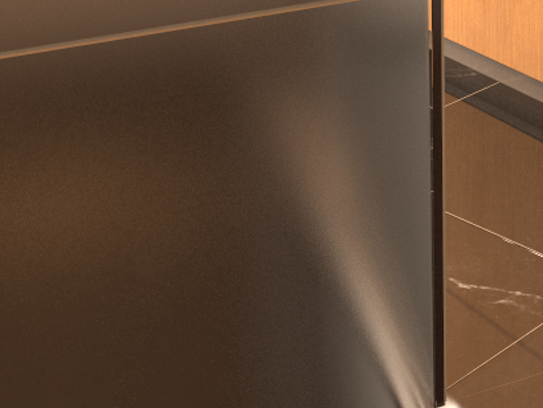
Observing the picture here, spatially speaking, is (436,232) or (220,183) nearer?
(220,183)

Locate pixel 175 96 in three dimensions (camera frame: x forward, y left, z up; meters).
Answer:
(1.89, 0.15, 0.17)

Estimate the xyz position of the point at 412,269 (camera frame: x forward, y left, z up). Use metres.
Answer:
(2.19, -0.26, -0.12)

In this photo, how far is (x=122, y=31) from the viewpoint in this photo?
181 cm

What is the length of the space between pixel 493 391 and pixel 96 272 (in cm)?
74

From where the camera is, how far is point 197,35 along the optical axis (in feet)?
6.07

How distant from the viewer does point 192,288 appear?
80.8 inches

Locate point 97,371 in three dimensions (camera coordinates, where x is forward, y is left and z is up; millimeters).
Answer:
(2063, 290, -280)

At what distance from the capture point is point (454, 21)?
1895mm

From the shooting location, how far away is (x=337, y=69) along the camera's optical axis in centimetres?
196

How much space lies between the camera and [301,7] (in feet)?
6.21

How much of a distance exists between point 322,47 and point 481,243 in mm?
440

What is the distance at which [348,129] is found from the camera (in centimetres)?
201

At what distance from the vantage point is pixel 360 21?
6.34ft

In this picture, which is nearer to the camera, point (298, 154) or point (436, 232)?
point (298, 154)

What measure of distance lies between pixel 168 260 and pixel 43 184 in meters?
0.26

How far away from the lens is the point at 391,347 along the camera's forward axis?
225cm

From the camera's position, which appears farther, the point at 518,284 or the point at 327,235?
the point at 327,235

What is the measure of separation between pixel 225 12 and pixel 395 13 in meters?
0.29

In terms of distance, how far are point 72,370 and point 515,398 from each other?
76 centimetres

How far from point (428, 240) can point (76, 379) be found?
0.66m
